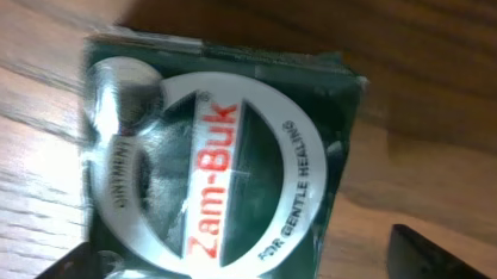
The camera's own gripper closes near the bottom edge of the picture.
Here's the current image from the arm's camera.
Q: camera view, up or down, to get the fingers pointed at the green Zam-Buk box near 218,192
A: Up
Q: Along the viewing direction, how far away is the green Zam-Buk box near 218,192? Round it.
A: 8 centimetres
